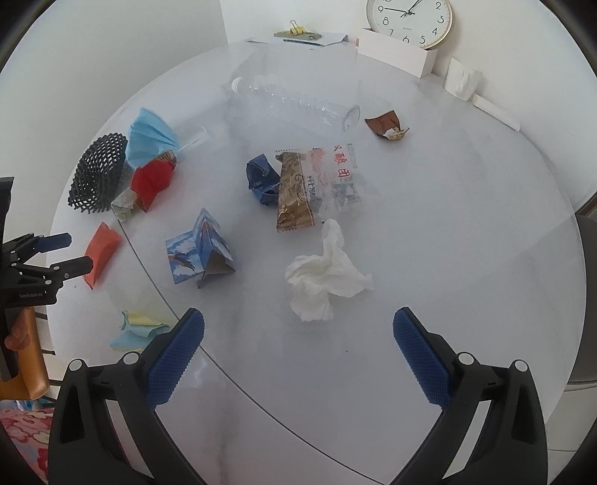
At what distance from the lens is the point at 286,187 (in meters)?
0.207

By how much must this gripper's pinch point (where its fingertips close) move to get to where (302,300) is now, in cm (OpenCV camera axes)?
(0.3, 0.7, 5.3)

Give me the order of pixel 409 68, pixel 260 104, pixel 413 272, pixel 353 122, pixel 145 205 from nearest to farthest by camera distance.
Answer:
pixel 413 272 < pixel 145 205 < pixel 353 122 < pixel 260 104 < pixel 409 68

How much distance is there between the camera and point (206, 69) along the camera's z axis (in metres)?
0.447

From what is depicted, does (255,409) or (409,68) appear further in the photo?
(409,68)

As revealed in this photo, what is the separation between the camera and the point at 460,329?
0.180m

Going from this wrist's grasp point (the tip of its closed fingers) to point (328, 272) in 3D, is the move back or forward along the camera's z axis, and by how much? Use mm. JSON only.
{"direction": "forward", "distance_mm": 55}

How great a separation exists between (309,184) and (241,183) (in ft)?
0.329

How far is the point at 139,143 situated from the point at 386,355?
0.398m

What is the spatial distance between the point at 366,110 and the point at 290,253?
27.7 cm

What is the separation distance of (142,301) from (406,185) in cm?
33.5

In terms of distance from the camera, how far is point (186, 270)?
187mm

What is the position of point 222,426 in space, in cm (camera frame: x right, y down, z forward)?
(-6.9, 16.5, 15.4)

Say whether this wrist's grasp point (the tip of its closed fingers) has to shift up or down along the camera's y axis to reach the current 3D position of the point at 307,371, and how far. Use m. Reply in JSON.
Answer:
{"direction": "down", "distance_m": 0.070}

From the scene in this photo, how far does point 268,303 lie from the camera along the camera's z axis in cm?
20.2

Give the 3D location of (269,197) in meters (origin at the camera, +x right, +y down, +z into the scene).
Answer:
(-0.029, -0.050, 0.230)

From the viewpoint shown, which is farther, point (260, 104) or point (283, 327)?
point (260, 104)

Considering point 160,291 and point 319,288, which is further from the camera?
point 160,291

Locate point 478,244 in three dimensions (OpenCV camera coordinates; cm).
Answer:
(22.0, -0.2, 21.7)

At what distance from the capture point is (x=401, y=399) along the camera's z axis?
15.9cm

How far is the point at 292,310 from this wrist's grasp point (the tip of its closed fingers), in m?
0.073

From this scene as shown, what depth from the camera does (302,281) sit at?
181 millimetres

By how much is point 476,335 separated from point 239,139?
38.6 cm

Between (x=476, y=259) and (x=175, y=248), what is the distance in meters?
0.326

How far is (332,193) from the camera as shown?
20.0 centimetres

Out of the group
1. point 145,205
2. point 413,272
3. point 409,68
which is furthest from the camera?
point 409,68

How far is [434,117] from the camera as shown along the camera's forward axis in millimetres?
321
